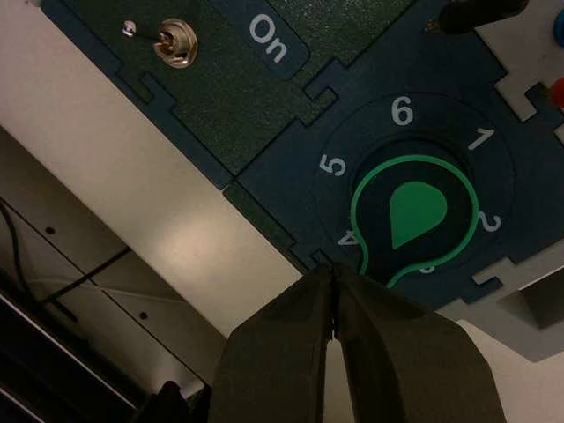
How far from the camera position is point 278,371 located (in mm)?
73

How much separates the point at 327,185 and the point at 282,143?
0.079 feet

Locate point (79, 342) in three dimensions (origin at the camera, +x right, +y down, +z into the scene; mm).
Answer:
(-194, 126, 373)

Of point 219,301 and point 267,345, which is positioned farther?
point 219,301

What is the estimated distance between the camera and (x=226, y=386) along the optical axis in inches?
2.77

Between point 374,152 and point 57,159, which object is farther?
point 57,159

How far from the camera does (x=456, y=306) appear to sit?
153 millimetres

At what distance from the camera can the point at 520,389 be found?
0.855 feet

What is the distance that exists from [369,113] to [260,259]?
0.168m

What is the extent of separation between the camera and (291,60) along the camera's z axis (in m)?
0.133

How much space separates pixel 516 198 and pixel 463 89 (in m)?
0.044

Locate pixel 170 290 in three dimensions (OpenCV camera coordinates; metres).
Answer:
(-0.147, 0.105, 0.510)

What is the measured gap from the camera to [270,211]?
0.159 meters

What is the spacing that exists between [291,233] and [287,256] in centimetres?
1.2

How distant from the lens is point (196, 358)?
1.578ft

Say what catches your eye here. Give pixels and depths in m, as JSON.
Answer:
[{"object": "green teardrop knob", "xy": [416, 215], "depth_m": 0.122}]

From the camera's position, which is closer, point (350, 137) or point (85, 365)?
point (350, 137)

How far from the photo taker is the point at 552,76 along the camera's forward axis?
0.111 meters
